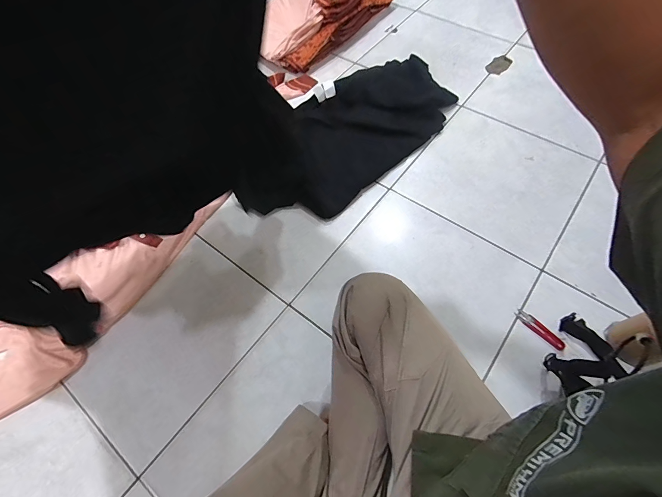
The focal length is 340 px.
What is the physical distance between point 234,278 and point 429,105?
75.9 centimetres

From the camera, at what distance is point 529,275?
29.48 inches

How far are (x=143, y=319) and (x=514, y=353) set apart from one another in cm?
78.1

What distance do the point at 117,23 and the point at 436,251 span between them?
720 millimetres

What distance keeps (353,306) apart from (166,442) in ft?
1.485

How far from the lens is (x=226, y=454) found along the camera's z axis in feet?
1.956

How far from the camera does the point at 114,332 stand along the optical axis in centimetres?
71.8

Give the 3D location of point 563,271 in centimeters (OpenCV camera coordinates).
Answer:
(51.8, 5.2, 75.1)

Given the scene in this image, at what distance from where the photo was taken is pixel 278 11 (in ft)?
4.047

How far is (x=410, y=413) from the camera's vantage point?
0.463 meters

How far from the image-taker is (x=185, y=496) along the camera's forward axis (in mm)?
571

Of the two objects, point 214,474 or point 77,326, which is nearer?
point 77,326

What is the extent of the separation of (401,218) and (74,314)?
0.676 meters

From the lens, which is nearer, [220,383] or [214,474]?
[214,474]

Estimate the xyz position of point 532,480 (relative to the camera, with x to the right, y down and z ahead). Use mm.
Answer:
(124, 143, 207)

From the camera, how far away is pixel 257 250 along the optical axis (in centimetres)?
80.9

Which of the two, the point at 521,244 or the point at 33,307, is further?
the point at 521,244

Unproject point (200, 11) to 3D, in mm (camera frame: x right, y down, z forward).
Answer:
(-220, -399, 565)

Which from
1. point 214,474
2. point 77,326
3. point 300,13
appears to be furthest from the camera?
point 300,13

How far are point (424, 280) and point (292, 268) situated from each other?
300 millimetres

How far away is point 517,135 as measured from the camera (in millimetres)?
972

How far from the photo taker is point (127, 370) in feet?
2.248

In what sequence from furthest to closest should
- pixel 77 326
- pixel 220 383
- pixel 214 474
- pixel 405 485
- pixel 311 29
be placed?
pixel 311 29 → pixel 220 383 → pixel 214 474 → pixel 77 326 → pixel 405 485
